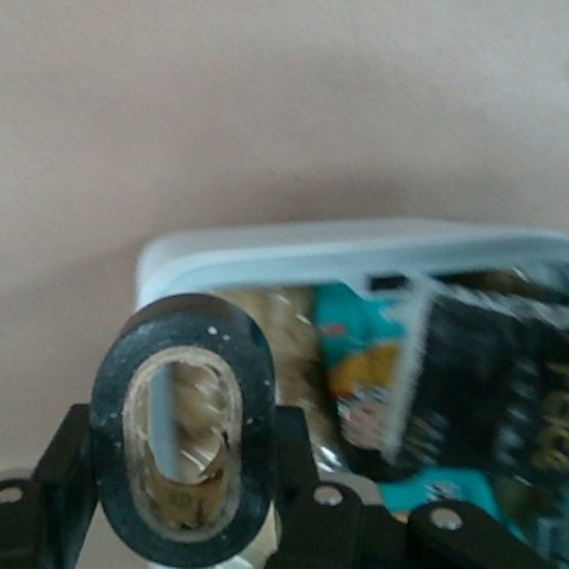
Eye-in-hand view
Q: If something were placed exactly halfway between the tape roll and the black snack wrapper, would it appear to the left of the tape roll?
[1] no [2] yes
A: 1
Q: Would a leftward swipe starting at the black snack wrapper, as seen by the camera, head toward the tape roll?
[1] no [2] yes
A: 2
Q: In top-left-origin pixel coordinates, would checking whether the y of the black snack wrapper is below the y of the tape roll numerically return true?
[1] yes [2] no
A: 1
